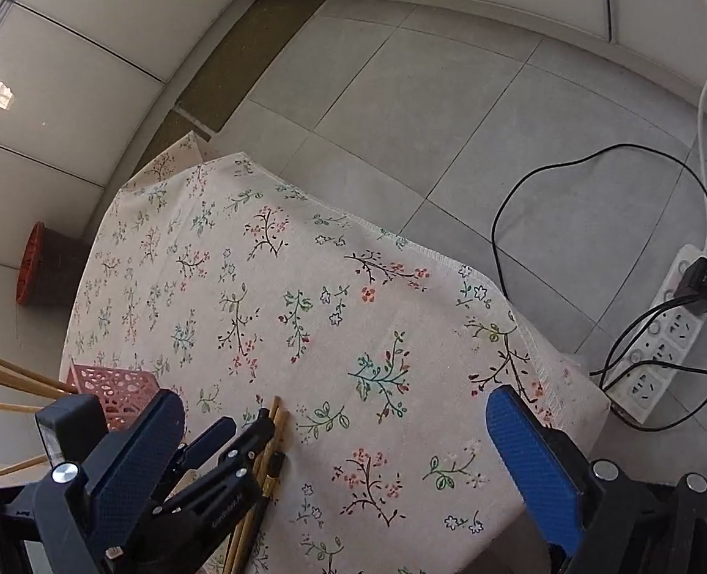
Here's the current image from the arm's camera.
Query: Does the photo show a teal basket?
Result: no
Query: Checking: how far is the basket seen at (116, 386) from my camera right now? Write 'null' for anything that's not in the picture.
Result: I'd say 12.3 in.
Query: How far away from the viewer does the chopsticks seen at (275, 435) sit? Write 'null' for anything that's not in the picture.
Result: 10.3 in, roughly.
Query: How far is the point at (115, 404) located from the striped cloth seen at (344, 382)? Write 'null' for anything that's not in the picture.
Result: null
